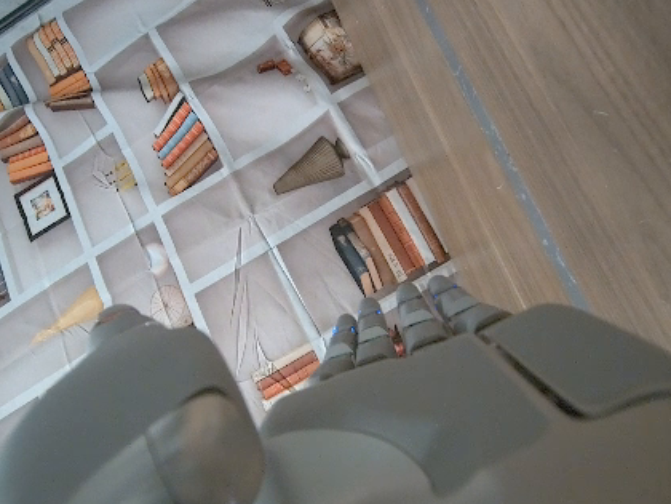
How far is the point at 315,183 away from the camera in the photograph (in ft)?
1.952

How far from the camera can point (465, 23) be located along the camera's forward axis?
284 millimetres

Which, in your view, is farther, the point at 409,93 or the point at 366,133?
the point at 366,133

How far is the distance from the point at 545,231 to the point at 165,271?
0.550 meters

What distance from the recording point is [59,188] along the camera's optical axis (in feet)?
2.187

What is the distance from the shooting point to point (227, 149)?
2.075ft

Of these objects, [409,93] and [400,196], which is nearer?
[409,93]

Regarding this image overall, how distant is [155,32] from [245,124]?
0.286m

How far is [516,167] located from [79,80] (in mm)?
832

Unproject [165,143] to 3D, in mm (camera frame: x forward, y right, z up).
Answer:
(655, -315, 183)

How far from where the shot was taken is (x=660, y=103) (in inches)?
6.49

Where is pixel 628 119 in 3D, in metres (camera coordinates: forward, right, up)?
(0.182, 0.142, 0.059)

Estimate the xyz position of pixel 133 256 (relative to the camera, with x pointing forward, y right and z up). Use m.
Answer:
(0.608, -0.354, -0.008)

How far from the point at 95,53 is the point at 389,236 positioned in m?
0.696

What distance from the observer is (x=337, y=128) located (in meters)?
0.607

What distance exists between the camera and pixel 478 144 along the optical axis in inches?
13.29

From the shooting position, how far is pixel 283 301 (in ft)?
1.816

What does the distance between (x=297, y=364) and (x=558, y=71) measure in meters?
0.442

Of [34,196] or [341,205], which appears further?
[34,196]

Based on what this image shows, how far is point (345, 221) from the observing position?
574 mm

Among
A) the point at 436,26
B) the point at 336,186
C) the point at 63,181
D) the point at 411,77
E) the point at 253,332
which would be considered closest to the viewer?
the point at 436,26

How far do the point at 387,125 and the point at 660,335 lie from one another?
0.464 m

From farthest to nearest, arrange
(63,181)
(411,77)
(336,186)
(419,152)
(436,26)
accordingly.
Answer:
(63,181), (336,186), (419,152), (411,77), (436,26)
